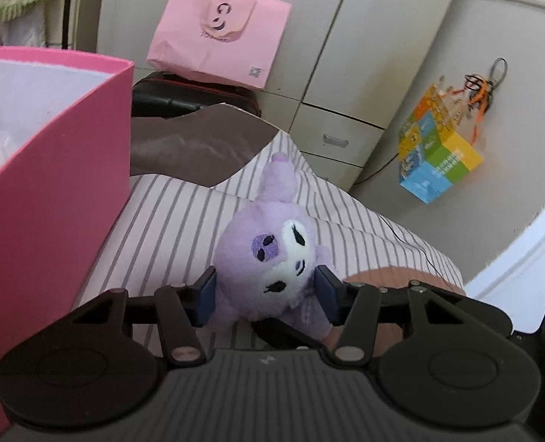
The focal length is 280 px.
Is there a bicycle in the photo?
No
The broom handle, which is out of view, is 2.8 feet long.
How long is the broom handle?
The broom handle is 2.8 feet long.
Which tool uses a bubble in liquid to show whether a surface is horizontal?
A spirit level
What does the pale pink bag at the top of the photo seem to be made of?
Paper
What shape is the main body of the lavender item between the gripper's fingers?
Roughly round
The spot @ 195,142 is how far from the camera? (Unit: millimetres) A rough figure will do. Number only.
313
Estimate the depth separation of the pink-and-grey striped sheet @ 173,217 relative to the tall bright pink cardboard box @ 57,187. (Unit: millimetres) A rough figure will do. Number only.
110
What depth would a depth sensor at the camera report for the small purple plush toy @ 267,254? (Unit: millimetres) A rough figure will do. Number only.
135
